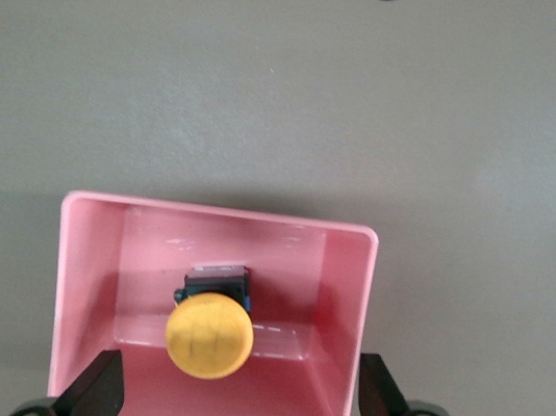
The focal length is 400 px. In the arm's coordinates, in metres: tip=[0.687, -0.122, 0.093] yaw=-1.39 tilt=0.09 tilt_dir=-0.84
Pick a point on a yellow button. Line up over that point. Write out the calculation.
Yellow button: at (209, 329)
Where the gripper would land: (244, 347)
Error right in the picture ≈ -0.014 m
Error up in the picture ≈ 0.010 m
Picture right, in the arm's axes = (cos(yaw), sin(yaw)) = (cos(-1.39), sin(-1.39)) = (0.180, -0.984)
Picture up, in the arm's axes = (-sin(yaw), cos(yaw)) = (0.984, 0.180)
Move = error right × picture right + error up × picture up = -0.014 × (0.180, -0.984) + 0.010 × (0.984, 0.180) = (0.007, 0.016) m
New position = tip + move = (0.687, -0.122) + (0.007, 0.016) = (0.694, -0.106) m
Length of the move = √(0.007² + 0.016²) = 0.017 m
Lined up before the move (within 0.02 m)? 0.017 < 0.02, so yes
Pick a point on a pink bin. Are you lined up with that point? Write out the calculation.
Pink bin: at (128, 249)
Where the gripper would land: (244, 347)
Error right in the picture ≈ -0.069 m
Error up in the picture ≈ 0.035 m
Picture right, in the arm's axes = (cos(yaw), sin(yaw)) = (cos(-1.39), sin(-1.39)) = (0.180, -0.984)
Picture up, in the arm's axes = (-sin(yaw), cos(yaw)) = (0.984, 0.180)
Move = error right × picture right + error up × picture up = -0.069 × (0.180, -0.984) + 0.035 × (0.984, 0.180) = (0.022, 0.074) m
New position = tip + move = (0.687, -0.122) + (0.022, 0.074) = (0.709, -0.048) m
Length of the move = √(0.022² + 0.074²) = 0.077 m
Lined up (within 0.02 m)? 0.077 ≥ 0.02, so no
